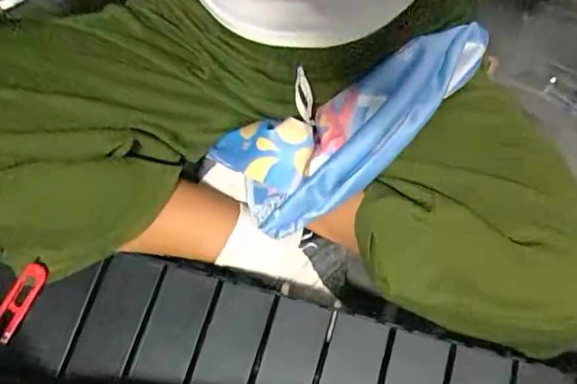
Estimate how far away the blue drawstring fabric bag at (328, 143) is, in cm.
48.3
